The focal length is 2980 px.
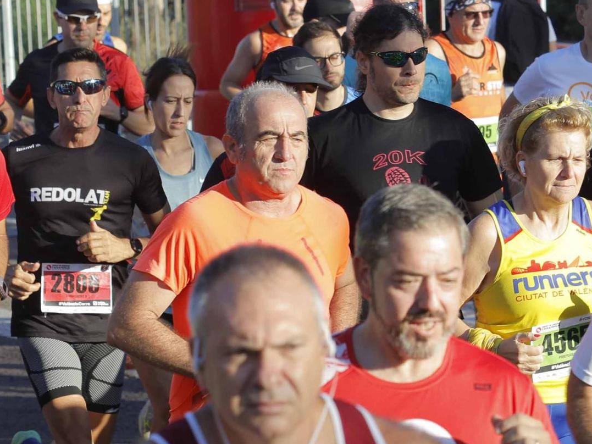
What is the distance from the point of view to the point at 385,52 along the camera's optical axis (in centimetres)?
1120

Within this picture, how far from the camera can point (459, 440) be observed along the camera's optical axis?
639 centimetres

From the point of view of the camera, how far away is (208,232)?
896 cm

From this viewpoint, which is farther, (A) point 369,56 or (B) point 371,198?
(A) point 369,56

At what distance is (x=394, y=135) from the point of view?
11198mm

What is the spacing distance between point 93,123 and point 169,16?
22398mm

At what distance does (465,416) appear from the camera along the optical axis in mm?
6472

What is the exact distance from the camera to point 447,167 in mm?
11232

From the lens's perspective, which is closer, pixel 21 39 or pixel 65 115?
pixel 65 115

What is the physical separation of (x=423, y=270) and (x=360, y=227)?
0.41 meters

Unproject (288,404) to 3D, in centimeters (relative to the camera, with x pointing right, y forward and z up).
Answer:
(-1, 495, -30)

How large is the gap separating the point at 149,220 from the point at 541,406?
20.5 feet

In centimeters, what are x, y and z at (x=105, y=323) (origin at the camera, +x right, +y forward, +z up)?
(-79, 1237, -42)

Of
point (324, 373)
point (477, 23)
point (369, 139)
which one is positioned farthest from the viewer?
point (477, 23)

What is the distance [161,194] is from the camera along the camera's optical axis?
1276cm

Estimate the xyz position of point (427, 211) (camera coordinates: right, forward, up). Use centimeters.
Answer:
(29, 651, 2)

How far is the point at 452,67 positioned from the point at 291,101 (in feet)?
23.9

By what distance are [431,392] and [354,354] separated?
0.24 meters

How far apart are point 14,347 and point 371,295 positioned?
13.1m

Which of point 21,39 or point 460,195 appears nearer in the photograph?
point 460,195

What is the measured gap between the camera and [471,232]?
377 inches

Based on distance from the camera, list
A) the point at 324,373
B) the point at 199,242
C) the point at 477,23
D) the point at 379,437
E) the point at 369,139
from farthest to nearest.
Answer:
the point at 477,23 → the point at 369,139 → the point at 199,242 → the point at 324,373 → the point at 379,437

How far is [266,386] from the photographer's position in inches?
193
